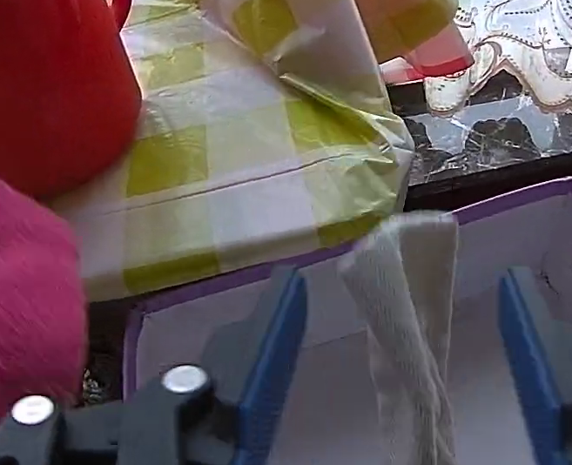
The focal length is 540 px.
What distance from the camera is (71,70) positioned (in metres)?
0.299

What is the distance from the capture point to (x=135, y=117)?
1.192 ft

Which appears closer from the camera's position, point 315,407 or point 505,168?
point 315,407

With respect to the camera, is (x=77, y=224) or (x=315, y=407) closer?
(x=77, y=224)

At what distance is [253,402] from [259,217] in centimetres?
22.7

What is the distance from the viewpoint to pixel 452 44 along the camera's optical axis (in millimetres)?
517

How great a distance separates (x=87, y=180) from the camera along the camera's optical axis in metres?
0.350

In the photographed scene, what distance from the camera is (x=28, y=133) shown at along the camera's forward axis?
0.304 meters

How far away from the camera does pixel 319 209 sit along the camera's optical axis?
0.302m

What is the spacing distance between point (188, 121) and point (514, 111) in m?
0.907

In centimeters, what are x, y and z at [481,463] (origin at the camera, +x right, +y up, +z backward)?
(12.1, -16.0, -32.0)

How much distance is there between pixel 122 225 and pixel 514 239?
0.263m

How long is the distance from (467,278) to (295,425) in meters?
0.165

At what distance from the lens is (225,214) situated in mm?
312

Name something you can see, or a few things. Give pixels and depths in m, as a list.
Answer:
- grey drawstring pouch (419,380): 0.114 m

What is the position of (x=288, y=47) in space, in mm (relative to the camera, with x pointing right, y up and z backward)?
(-1, 129, -362)

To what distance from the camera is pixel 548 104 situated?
0.920 metres

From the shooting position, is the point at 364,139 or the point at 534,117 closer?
the point at 364,139
